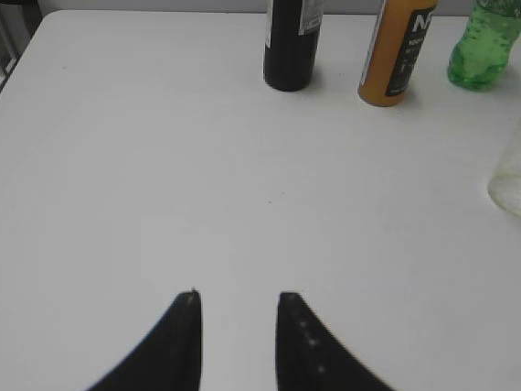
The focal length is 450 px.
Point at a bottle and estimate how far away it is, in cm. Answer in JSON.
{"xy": [402, 27], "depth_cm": 45.6}
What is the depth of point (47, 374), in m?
0.332
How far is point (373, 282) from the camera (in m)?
0.382
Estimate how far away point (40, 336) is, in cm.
34.9
